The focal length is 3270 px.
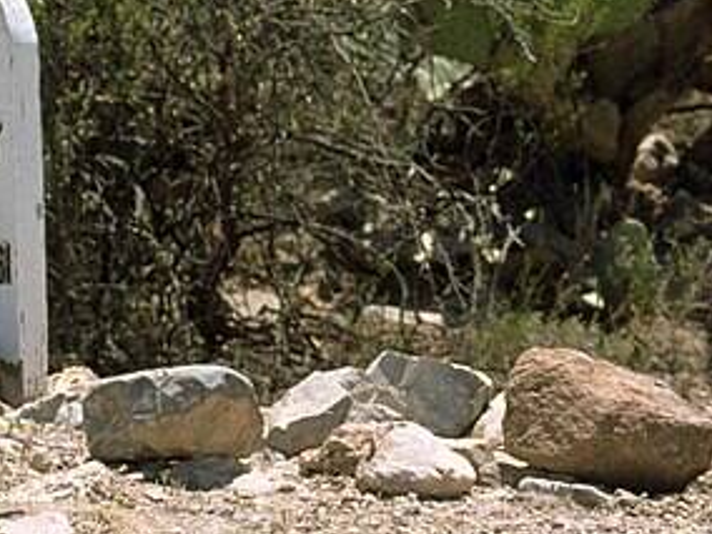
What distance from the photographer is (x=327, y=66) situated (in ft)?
33.3

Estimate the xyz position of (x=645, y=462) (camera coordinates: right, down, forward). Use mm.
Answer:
(631, 426, 7148)

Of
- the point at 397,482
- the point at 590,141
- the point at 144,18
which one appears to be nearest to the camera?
the point at 397,482

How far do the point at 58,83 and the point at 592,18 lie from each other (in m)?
2.53

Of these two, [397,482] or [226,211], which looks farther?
[226,211]

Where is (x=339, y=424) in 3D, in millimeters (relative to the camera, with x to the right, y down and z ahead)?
(-37, 354, 7340)

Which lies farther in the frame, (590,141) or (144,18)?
(590,141)

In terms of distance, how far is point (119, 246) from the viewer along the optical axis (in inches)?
399

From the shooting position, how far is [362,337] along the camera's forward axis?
10.5 metres

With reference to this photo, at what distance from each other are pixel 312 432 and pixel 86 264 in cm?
291

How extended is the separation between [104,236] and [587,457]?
3330 mm

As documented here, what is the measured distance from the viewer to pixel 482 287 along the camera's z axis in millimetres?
11132

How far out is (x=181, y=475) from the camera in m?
6.90

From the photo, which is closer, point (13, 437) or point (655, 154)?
point (13, 437)

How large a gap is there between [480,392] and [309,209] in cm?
269

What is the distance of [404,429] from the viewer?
712 centimetres

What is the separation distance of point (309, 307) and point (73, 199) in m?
1.25

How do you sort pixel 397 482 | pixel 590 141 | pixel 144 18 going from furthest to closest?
pixel 590 141, pixel 144 18, pixel 397 482

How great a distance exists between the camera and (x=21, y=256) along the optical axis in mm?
8001

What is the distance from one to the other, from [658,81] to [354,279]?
90.8 inches

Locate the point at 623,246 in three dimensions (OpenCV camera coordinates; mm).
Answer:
(974, -74, 11940)

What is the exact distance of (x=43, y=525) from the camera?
6247mm

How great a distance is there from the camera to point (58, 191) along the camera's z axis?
9.90 m
